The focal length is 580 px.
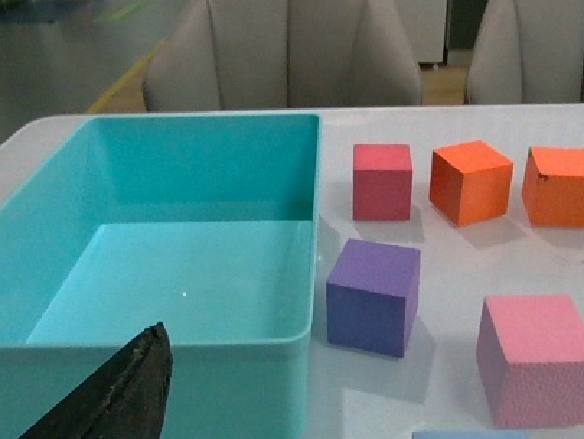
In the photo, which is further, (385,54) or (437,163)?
(385,54)

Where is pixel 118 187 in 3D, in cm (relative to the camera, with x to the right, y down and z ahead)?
(-18.3, -3.5, 62.8)

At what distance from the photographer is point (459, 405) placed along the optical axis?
1.282ft

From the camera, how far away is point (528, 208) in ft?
1.86

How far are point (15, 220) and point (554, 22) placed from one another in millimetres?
923

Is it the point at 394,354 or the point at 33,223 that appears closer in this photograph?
the point at 394,354

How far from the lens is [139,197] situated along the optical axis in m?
0.63

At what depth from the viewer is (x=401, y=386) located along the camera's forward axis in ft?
1.34

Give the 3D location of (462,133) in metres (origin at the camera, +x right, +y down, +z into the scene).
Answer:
(0.233, -0.117, 0.768)

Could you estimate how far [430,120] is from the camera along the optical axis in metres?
0.81

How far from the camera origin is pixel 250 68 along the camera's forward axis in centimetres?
106.0

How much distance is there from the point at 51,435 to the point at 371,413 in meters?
0.34

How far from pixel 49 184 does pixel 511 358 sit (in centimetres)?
39.6

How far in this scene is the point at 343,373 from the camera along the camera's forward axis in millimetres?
422

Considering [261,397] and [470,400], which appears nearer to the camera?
[261,397]

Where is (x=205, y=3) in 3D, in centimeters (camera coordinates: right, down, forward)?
(-15.5, -38.9, 103.5)

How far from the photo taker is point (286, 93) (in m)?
1.08

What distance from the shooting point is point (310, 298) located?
0.33 m

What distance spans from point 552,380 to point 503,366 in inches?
1.21

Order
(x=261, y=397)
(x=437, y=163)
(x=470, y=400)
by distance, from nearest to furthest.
(x=261, y=397) < (x=470, y=400) < (x=437, y=163)

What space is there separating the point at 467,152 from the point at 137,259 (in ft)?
1.12

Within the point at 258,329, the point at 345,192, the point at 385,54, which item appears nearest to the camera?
the point at 258,329

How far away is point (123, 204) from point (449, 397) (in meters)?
0.40
